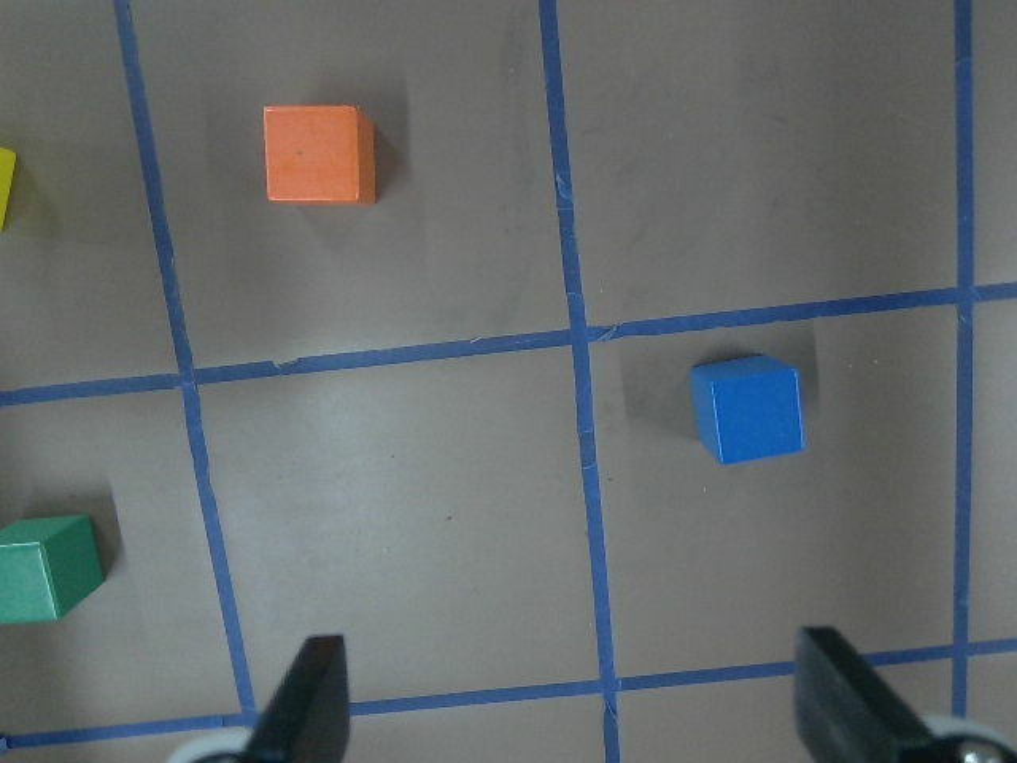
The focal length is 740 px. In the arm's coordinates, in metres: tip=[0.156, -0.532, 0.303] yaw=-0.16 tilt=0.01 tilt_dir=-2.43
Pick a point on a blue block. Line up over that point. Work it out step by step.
Blue block: pixel (747, 398)
Spot straight below the gripper: (535, 416)
Error right in the image ≈ 0.117 m
Error up in the image ≈ 0.016 m
Image right, in the arm's axes = (cos(yaw), sin(yaw)) = (cos(-0.16), sin(-0.16)) = (0.987, -0.159)
Image up, in the arm's axes = (-sin(yaw), cos(yaw)) = (0.159, 0.987)
Move = error right · image right + error up · image up = 0.117 · (0.987, -0.159) + 0.016 · (0.159, 0.987) = (0.118, -0.003) m
Target = tip + move = (0.156, -0.532) + (0.118, -0.003) = (0.274, -0.535) m
Distance to move = √(0.118² + (-0.003)²) = 0.118 m
Lined up before moving (within 0.02 m)? 0.118 ≥ 0.02, so no
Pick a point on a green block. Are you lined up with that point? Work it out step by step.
Green block: pixel (51, 568)
Spot straight below the gripper: (535, 416)
Error right in the image ≈ -0.288 m
Error up in the image ≈ -0.079 m
Image right, in the arm's axes = (cos(yaw), sin(yaw)) = (cos(-0.16), sin(-0.16)) = (0.987, -0.159)
Image up, in the arm's axes = (-sin(yaw), cos(yaw)) = (0.159, 0.987)
Move = error right · image right + error up · image up = -0.288 · (0.987, -0.159) + (-0.079) · (0.159, 0.987) = (-0.297, -0.032) m
Target = tip + move = (0.156, -0.532) + (-0.297, -0.032) = (-0.141, -0.564) m
Distance to move = √((-0.297)² + (-0.032)²) = 0.299 m
Lined up (within 0.02 m)? 0.299 ≥ 0.02, so no
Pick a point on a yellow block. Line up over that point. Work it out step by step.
Yellow block: pixel (8, 158)
Spot straight below the gripper: (535, 416)
Error right in the image ≈ -0.303 m
Error up in the image ≈ 0.161 m
Image right, in the arm's axes = (cos(yaw), sin(yaw)) = (cos(-0.16), sin(-0.16)) = (0.987, -0.159)
Image up, in the arm's axes = (-sin(yaw), cos(yaw)) = (0.159, 0.987)
Move = error right · image right + error up · image up = -0.303 · (0.987, -0.159) + 0.161 · (0.159, 0.987) = (-0.273, 0.207) m
Target = tip + move = (0.156, -0.532) + (-0.273, 0.207) = (-0.117, -0.325) m
Distance to move = √((-0.273)² + 0.207²) = 0.343 m
Lined up before moving (within 0.02 m)? 0.343 ≥ 0.02, so no
